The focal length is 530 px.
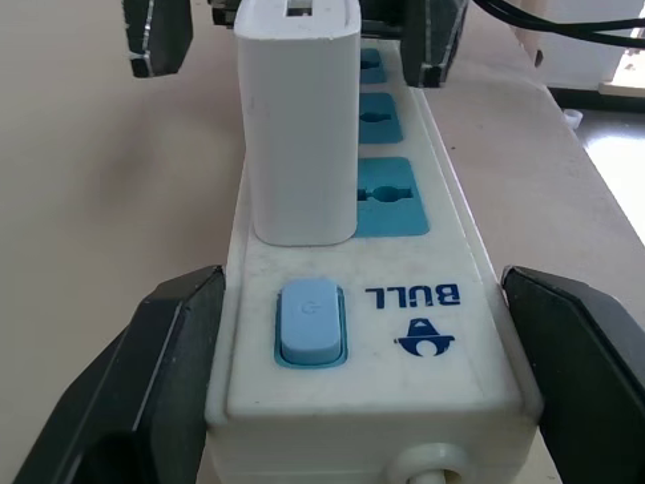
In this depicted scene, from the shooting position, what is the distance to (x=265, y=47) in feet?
0.30

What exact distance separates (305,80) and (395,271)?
0.04 m

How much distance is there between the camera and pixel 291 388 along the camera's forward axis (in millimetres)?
89

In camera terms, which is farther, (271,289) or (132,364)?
(271,289)

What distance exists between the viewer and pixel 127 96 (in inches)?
9.29

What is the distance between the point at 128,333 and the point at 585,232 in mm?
158

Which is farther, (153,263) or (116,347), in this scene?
(153,263)

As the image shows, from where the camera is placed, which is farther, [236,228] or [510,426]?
[236,228]

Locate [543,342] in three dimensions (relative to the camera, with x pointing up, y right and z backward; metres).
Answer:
(-0.017, 0.037, -0.089)

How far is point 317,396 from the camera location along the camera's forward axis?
0.288ft

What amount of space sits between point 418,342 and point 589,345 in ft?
0.10

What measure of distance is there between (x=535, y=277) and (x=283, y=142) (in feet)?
0.17

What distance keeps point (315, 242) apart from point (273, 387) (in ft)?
0.12

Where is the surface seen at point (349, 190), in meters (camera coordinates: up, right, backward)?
(0.011, 0.006, -0.112)

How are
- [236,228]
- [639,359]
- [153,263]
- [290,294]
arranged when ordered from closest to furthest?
[639,359] < [290,294] < [236,228] < [153,263]

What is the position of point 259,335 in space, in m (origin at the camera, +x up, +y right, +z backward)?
(-0.018, -0.012, -0.098)

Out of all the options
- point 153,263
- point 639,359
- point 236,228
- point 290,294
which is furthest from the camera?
point 153,263

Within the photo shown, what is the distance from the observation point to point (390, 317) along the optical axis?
10.2cm

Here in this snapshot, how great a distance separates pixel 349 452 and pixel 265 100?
0.07 metres

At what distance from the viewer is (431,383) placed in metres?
0.09

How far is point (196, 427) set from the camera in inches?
3.21

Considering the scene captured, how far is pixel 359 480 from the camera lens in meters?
0.10

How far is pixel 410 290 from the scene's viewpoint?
107 mm
